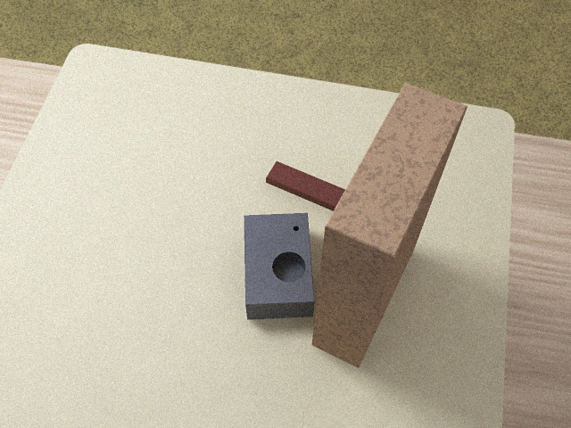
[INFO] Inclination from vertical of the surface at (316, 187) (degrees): 90
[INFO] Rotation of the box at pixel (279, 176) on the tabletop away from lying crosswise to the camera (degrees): 27
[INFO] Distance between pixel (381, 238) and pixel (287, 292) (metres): 0.18
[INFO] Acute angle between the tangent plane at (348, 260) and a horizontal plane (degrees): 90
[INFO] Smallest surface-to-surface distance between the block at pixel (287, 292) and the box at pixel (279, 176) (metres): 0.03
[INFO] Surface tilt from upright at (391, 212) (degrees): 90
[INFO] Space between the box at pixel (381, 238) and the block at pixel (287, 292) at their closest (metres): 0.01
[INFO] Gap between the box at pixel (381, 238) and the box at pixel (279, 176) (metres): 0.03
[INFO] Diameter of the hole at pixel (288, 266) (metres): 0.03
